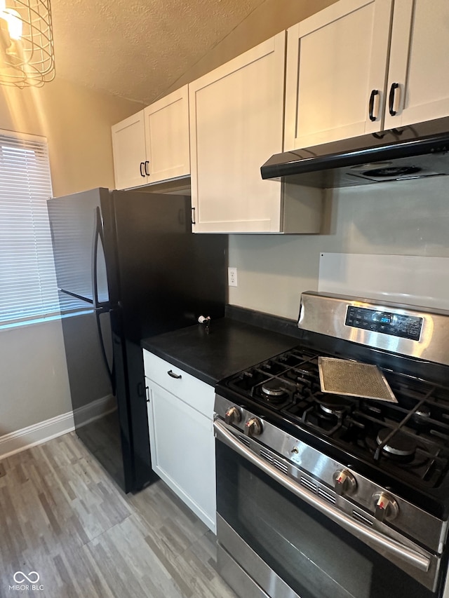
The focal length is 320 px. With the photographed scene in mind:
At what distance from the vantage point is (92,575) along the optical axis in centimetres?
145

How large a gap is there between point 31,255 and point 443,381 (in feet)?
7.80

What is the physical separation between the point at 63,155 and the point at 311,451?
2.31 meters

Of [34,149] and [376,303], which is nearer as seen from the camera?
[376,303]

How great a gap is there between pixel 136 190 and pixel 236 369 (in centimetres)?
160

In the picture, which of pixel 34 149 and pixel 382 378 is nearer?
pixel 382 378

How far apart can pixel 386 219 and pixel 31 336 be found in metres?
2.26

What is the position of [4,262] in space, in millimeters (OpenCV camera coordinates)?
(-1395, -231, 2031)

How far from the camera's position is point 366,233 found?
1.39 m

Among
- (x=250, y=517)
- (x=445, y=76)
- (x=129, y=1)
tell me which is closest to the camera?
(x=445, y=76)

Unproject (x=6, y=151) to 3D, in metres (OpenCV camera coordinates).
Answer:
(-1.34, -0.91, 1.97)

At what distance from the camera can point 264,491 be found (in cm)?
110

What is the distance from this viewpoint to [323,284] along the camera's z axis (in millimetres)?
1555

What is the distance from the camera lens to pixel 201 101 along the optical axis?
1544mm

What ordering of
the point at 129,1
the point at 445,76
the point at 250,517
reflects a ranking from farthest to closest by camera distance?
the point at 129,1, the point at 250,517, the point at 445,76

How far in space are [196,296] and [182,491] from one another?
1.05 m

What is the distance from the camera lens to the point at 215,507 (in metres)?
1.45

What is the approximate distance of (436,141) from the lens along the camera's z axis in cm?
76

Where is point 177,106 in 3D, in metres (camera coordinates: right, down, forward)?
(-0.25, -1.01, 1.68)

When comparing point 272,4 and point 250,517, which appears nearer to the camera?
point 250,517

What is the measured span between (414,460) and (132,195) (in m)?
1.53

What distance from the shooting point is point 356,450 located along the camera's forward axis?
858mm

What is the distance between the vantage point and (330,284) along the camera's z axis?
1.53m
